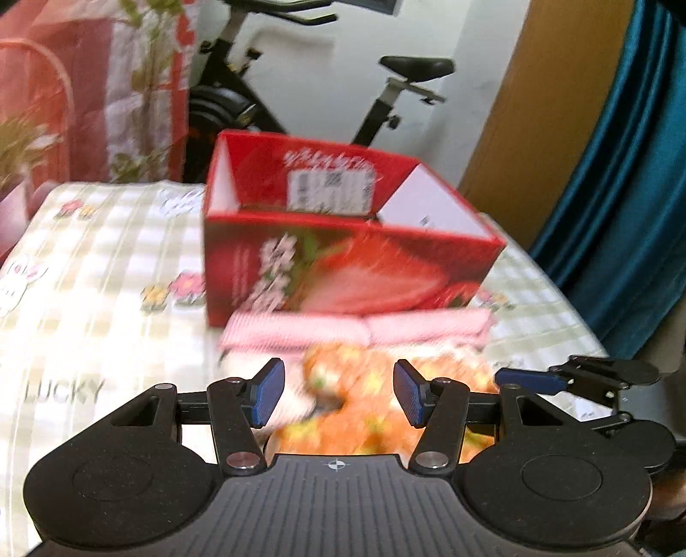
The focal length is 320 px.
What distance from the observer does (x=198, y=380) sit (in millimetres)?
254

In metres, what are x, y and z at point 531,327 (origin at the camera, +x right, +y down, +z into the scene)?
(0.300, 0.058, 0.428)

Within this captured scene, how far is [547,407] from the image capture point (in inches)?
2.93

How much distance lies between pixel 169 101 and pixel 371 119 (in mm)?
642

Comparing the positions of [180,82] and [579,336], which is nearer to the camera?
[579,336]

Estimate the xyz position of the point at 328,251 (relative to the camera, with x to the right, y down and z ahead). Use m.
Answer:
(-0.008, -0.032, 0.265)

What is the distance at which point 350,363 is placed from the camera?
0.231 m

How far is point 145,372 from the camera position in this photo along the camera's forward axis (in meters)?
0.243

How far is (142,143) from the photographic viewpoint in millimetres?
663

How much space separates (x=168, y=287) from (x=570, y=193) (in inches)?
38.49

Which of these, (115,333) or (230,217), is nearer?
(230,217)

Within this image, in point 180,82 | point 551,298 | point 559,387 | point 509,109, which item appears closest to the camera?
point 559,387

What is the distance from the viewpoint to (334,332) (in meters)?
0.299

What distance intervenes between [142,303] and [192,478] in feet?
0.992

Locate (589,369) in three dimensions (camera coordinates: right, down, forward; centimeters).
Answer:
(19.3, 6.1, 18.3)

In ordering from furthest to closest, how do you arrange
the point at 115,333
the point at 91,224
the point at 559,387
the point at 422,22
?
the point at 422,22, the point at 91,224, the point at 115,333, the point at 559,387

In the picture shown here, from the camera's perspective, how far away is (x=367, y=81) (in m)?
1.095

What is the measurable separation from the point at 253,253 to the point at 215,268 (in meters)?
0.035

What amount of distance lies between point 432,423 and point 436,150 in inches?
48.79

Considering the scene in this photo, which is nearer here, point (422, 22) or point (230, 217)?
point (230, 217)

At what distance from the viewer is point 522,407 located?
82 millimetres

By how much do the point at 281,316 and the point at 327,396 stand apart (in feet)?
0.335

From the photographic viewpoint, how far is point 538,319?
1.467 ft
